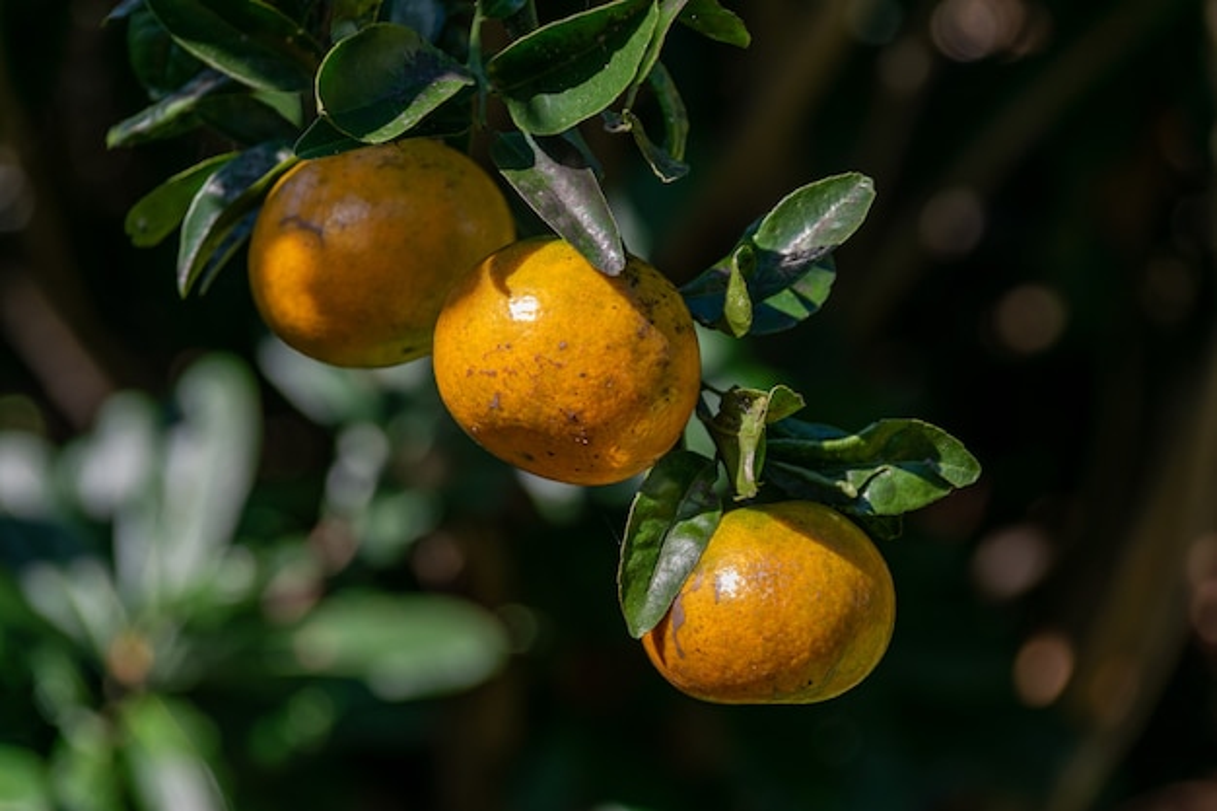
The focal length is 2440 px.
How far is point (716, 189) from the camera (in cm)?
113.3
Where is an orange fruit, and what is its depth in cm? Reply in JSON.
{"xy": [372, 247], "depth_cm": 58.8}
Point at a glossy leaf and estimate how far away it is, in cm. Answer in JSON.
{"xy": [869, 465], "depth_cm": 58.0}
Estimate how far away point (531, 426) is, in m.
0.56
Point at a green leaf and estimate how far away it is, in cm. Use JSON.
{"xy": [193, 489], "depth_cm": 108.0}
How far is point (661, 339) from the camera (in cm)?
56.0
